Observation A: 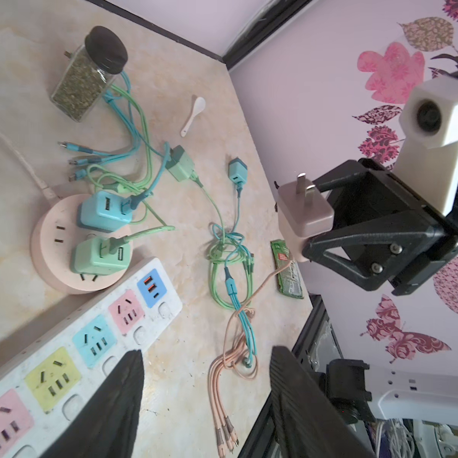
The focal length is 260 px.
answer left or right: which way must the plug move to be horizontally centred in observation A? left
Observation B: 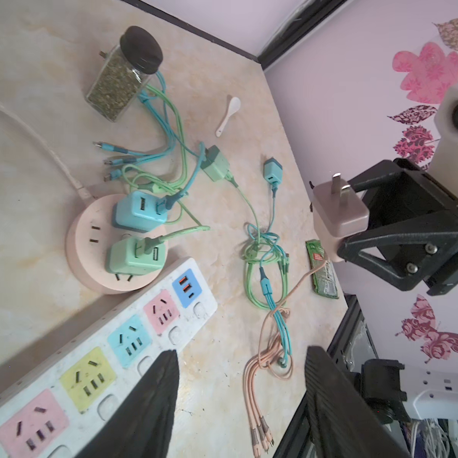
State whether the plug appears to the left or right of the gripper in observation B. right
